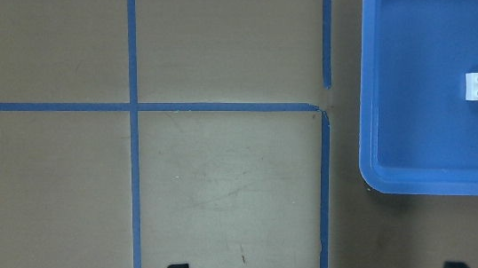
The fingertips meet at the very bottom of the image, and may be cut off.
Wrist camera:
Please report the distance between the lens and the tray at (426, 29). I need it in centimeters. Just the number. 49.3
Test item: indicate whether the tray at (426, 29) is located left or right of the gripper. right
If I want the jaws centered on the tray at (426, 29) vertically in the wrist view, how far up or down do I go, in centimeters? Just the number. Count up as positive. +12.7
